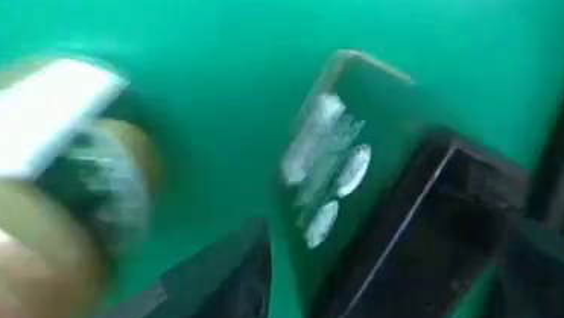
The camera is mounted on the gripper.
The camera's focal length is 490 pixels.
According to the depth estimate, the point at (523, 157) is 19.6cm from the camera.
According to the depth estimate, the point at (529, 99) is 18.6cm from the camera.
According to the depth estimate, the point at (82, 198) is 10.6cm from the camera.
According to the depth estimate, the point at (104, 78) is 16.1cm from the camera.
